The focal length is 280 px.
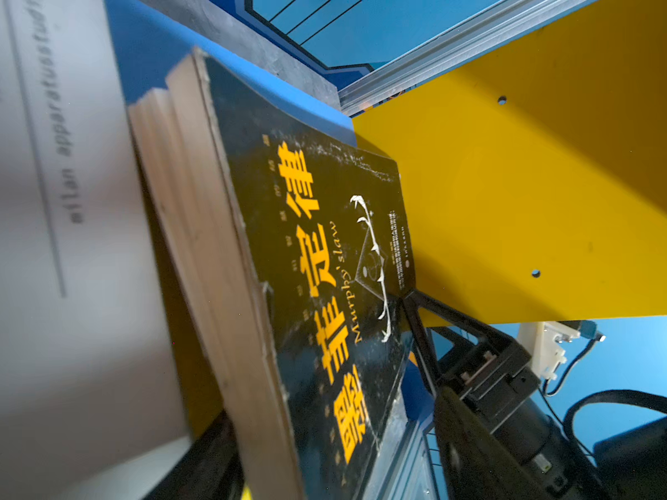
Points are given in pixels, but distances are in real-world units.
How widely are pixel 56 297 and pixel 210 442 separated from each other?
0.152 ft

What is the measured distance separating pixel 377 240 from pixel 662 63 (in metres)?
0.20

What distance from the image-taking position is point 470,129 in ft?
0.73

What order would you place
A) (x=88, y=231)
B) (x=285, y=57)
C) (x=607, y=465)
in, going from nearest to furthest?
1. (x=88, y=231)
2. (x=607, y=465)
3. (x=285, y=57)

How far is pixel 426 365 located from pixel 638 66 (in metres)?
0.23

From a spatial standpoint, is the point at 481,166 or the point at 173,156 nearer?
the point at 173,156

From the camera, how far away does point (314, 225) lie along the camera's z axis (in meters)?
0.10

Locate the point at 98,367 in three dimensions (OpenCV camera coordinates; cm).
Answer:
(-5.5, 2.6, 6.9)

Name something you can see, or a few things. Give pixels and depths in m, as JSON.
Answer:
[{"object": "white book", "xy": [63, 260], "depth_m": 0.066}]

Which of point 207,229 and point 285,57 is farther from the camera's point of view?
point 285,57

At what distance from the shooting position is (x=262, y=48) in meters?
0.41

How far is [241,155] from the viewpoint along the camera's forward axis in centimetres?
7.4

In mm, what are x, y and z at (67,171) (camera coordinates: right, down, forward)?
(-62, -17, 68)

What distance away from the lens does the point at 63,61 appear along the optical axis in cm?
7.0

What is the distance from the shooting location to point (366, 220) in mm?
160

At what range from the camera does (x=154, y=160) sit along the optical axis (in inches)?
2.97

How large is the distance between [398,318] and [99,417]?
160 millimetres

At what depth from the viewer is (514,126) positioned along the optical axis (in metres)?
0.21
